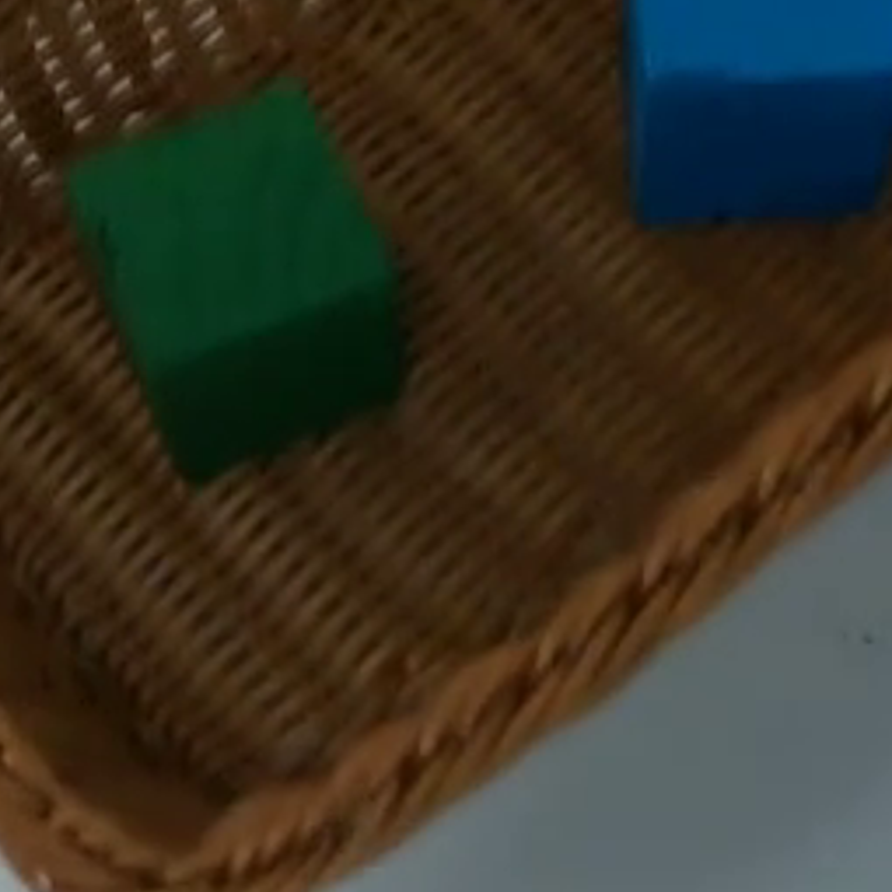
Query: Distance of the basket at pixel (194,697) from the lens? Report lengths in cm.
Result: About 41.2 cm
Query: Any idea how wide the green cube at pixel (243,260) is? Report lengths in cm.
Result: About 5.1 cm
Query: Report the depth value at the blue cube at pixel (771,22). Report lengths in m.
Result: About 0.400 m
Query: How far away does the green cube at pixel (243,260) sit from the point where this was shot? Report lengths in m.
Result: About 0.388 m
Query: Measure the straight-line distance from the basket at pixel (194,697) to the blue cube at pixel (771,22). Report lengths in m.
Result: About 0.167 m
